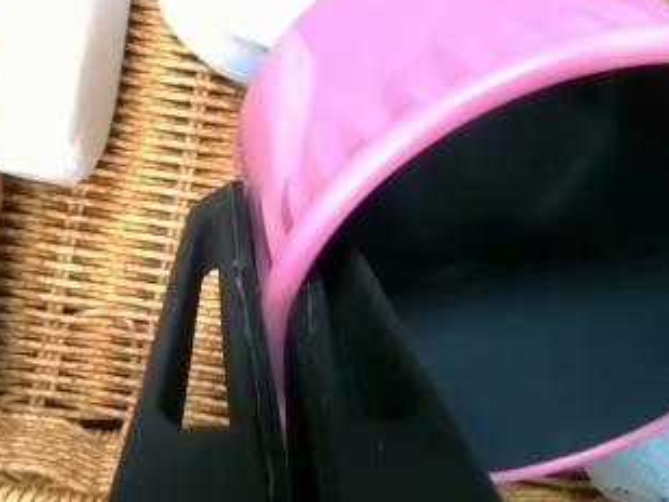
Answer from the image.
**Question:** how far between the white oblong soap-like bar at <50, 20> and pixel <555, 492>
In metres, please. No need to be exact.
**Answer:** 0.20

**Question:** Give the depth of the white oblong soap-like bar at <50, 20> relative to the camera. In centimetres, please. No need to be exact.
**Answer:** 16

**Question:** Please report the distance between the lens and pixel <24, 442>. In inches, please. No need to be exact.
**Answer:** 7

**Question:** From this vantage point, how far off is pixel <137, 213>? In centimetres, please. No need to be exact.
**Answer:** 22

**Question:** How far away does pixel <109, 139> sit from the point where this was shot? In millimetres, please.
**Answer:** 216

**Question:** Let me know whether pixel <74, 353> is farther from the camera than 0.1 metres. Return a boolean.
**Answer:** true

